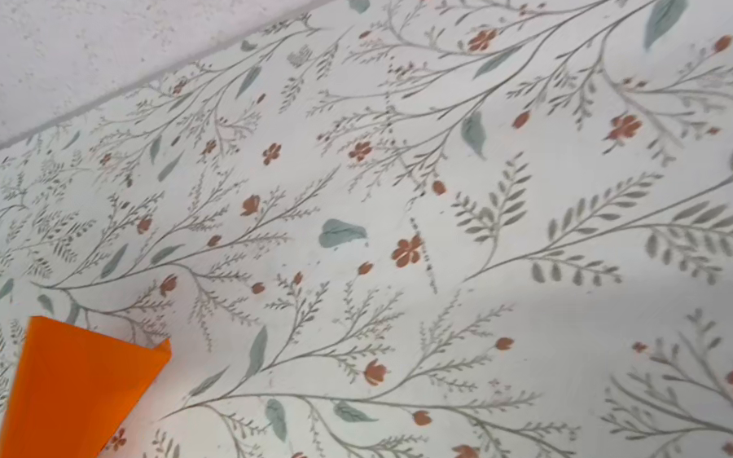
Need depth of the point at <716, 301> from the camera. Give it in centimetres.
About 20.2 cm

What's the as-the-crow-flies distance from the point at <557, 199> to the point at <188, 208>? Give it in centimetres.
About 25.1 cm

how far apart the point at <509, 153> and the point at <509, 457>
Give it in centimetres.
About 13.8 cm

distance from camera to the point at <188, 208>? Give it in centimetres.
About 38.7 cm

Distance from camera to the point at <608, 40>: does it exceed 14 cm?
Yes

